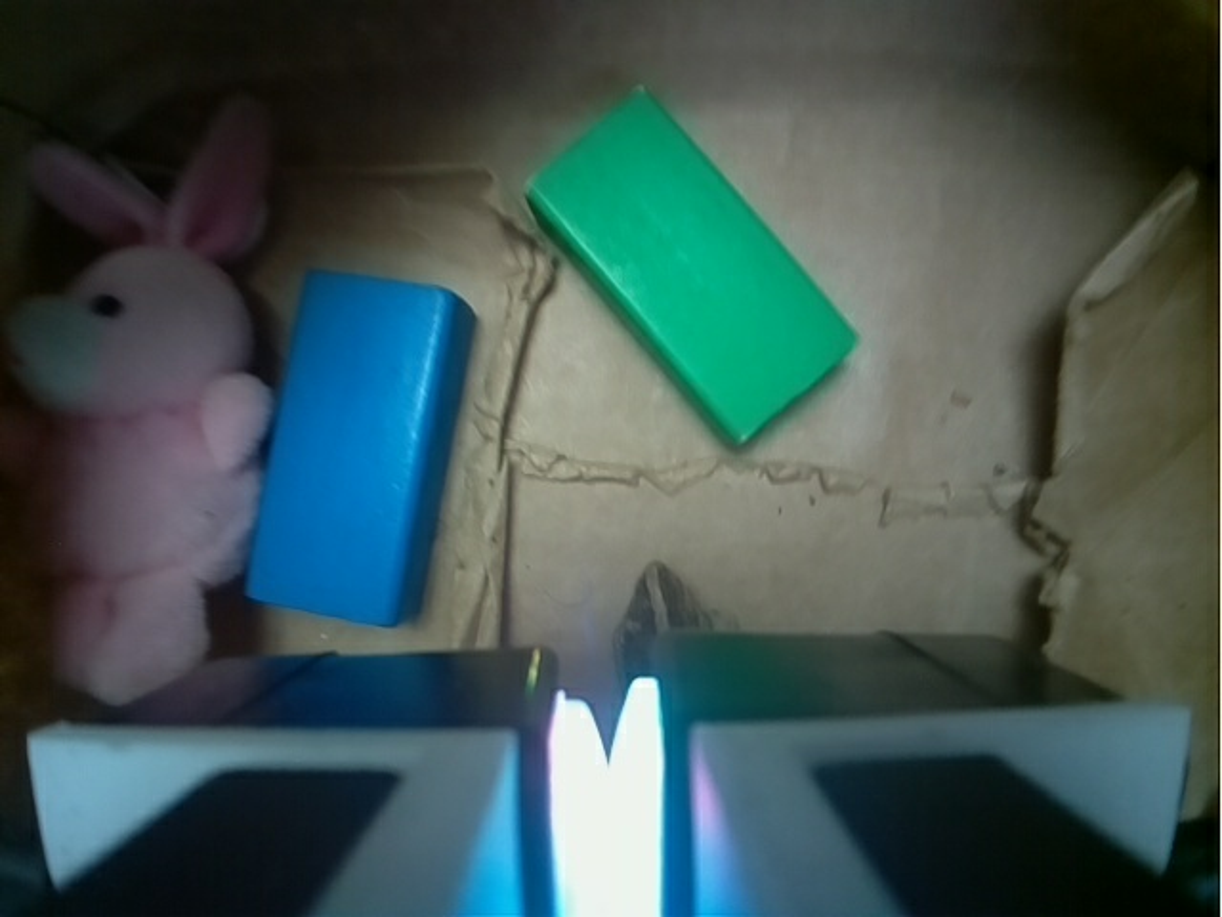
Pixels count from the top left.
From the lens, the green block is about 11.2 centimetres away.
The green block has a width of 2.9 centimetres.
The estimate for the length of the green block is 6.0 centimetres.
